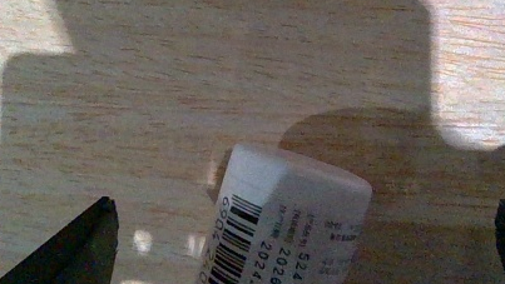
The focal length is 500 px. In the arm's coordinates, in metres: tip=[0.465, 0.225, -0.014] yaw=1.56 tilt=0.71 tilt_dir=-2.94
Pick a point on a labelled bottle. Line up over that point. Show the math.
Labelled bottle: pixel (275, 263)
Where the gripper would land: (302, 217)
Error right in the image ~ -0.004 m
Error up in the image ~ -0.008 m
Image right, in the arm's axes = (cos(yaw), sin(yaw)) = (cos(1.56), sin(1.56)) = (0.011, 1.000)
Image up, in the arm's axes = (-sin(yaw), cos(yaw)) = (-1.000, 0.011)
Move = error right * image right + error up * image up = -0.004 * (0.011, 1.000) + (-0.008) * (-1.000, 0.011) = (0.008, -0.004) m
New position = tip + move = (0.465, 0.225) + (0.008, -0.004) = (0.473, 0.221) m
Distance to move = sqrt(0.008**2 + (-0.004)**2) = 0.009 m
Lined up already (within 0.02 m)? 0.009 < 0.02, so yes
